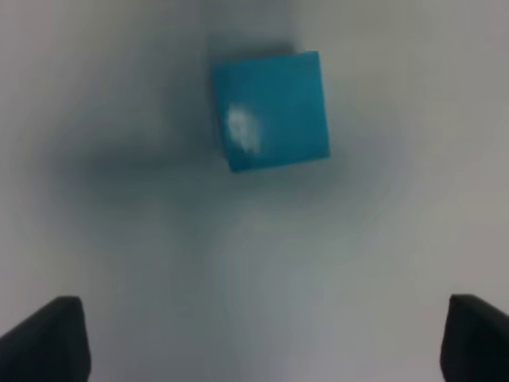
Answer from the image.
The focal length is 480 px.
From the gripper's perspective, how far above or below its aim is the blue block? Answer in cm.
up by 3.6 cm

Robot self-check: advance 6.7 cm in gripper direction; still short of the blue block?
yes

